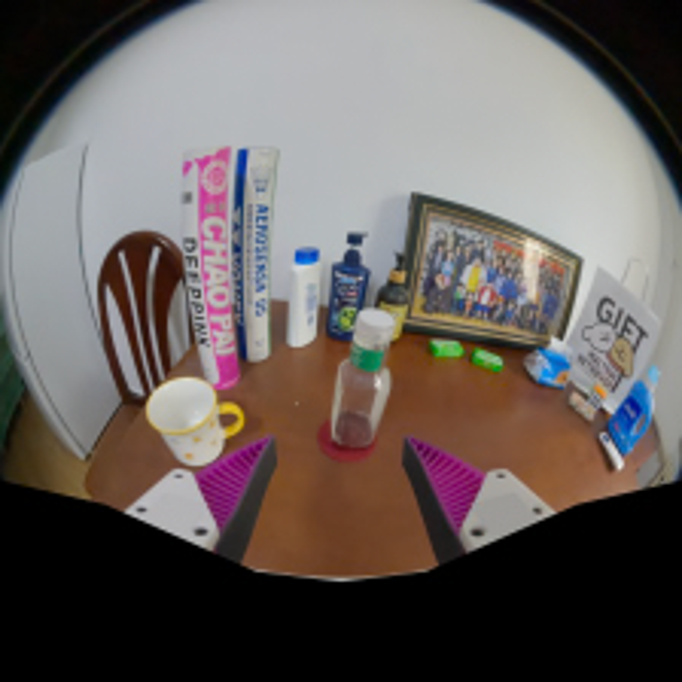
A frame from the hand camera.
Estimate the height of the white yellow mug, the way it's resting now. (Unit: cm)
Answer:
It stands 9.0 cm high.
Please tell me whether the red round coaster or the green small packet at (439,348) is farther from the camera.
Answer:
The green small packet, by depth.
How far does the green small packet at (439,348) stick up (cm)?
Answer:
Its top is 2.4 cm up.
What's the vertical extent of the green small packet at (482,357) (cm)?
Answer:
It stands 2.3 cm high.
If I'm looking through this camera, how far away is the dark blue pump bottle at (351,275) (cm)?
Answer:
The camera is 51.1 cm from the dark blue pump bottle at (351,275).
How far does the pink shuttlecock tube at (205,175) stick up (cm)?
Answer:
I'd say 36.4 cm.
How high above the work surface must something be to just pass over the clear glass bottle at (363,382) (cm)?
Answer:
Its top is 20.6 cm up.
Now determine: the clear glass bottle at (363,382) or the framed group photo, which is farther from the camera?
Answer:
The more distant is the framed group photo.
